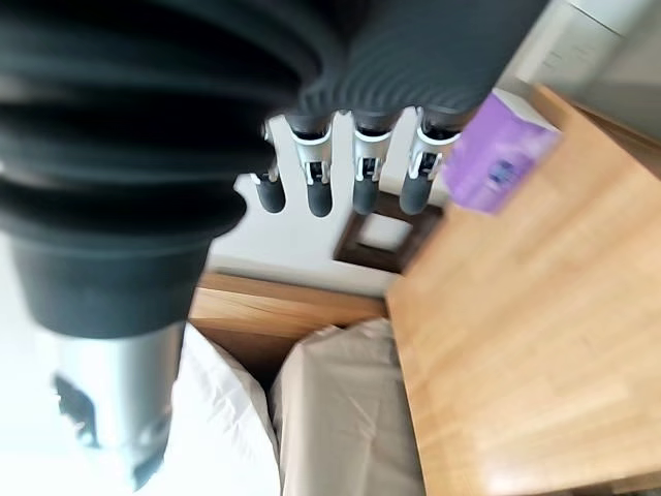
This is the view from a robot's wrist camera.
- What's the camera depth reading for the spot at x=500, y=217, in cm? Number only.
= 42.1
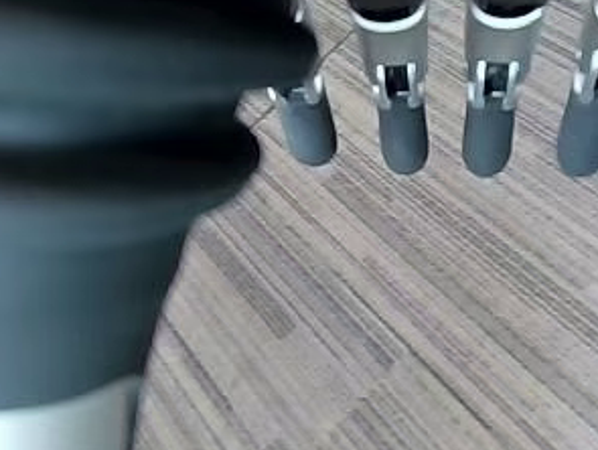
- What's the camera depth reading for the spot at x=288, y=189, in cm? Number only.
= 82.6
